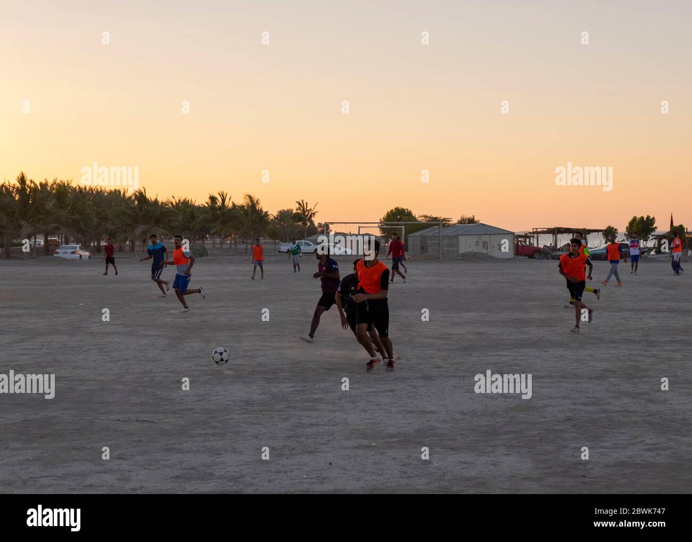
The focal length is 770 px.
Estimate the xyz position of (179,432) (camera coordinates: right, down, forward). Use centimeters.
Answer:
(-144, 140, 666)

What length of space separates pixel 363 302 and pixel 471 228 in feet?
196

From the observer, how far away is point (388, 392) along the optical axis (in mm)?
8516

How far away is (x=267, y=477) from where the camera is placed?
208 inches

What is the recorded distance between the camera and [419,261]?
57031 mm

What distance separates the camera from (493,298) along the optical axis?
22.2 metres

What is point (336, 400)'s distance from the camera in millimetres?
8023

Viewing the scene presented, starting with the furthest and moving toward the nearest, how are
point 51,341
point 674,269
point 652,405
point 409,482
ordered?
1. point 674,269
2. point 51,341
3. point 652,405
4. point 409,482

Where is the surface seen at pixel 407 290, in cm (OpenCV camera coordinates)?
(206, 65, 2572)

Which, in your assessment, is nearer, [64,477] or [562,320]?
[64,477]

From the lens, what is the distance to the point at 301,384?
8.99 m

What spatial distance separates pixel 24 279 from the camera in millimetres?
32531

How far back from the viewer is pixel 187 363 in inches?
414

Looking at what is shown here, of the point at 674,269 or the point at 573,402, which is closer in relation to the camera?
the point at 573,402

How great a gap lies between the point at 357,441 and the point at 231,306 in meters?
13.4

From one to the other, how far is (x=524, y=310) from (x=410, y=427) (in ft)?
39.3

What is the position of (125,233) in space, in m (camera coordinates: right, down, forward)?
(-20.11, -3.38, 70.19)

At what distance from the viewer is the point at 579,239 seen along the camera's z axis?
48.9 feet

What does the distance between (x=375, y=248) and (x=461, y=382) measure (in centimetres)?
202

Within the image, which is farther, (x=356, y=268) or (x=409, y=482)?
(x=356, y=268)

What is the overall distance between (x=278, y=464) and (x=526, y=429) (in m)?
2.37

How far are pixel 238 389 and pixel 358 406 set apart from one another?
1.61 meters

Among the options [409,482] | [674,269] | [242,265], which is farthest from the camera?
[242,265]
